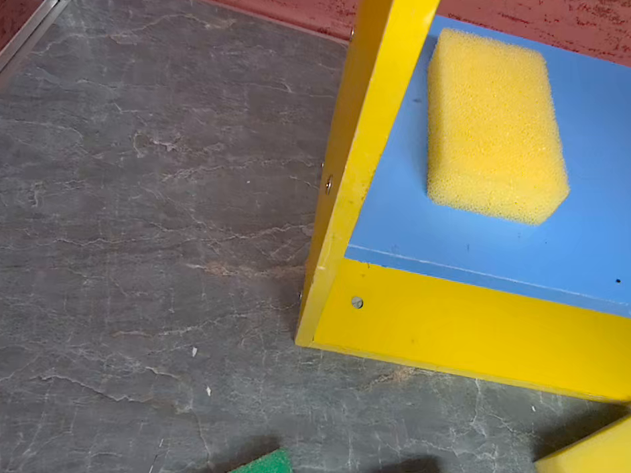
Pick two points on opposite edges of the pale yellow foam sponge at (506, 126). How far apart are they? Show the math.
Real size ≈ 7.5 cm
Edges: (429, 126), (557, 127)
Apparent size = √((557 − 429)² + (127 − 126)²) = 128 px
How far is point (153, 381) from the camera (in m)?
0.312
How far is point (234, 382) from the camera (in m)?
0.322
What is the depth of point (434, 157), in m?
0.247
